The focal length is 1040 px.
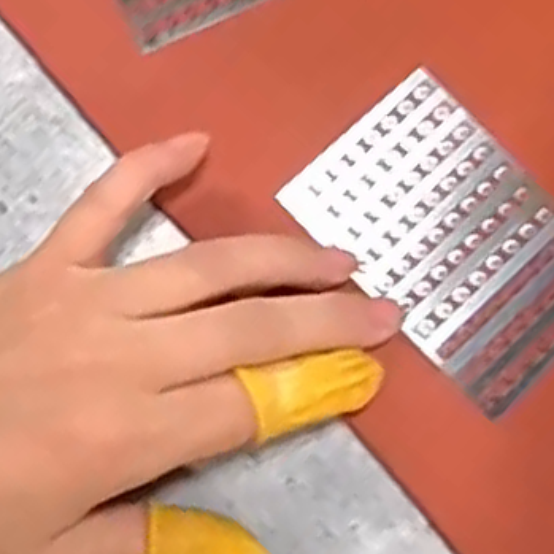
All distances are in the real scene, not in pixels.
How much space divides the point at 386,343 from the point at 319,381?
3.2cm

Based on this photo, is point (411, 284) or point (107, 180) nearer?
point (107, 180)

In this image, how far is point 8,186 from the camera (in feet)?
0.990

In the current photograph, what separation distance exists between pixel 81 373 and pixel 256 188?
7.9 centimetres

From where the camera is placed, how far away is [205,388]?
0.259 metres

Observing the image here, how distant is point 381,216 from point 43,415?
4.39 inches

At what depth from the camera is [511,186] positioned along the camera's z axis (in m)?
0.304

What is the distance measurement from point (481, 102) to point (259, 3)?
7.1cm

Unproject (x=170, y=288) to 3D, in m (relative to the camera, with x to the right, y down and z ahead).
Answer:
(-0.027, 0.003, 0.263)

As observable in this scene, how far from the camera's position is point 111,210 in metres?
0.270

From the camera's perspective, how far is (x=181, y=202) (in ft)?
0.971

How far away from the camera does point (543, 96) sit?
303 mm

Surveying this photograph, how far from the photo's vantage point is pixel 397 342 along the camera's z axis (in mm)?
294

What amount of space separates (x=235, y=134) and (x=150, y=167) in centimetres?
3.5

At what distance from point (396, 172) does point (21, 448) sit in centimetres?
13.0

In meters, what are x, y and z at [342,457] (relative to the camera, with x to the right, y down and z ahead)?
(0.018, 0.050, 0.298)

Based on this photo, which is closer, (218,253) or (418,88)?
(218,253)

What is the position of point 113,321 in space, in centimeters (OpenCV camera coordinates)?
(-4.0, 1.1, 25.7)

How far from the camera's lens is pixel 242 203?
0.970 ft

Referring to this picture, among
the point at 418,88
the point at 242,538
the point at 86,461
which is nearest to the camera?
the point at 86,461

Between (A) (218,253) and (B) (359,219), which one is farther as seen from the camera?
(B) (359,219)

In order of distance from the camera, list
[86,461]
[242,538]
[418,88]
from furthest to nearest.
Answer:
[418,88] → [242,538] → [86,461]

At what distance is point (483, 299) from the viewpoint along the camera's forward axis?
29.7 centimetres
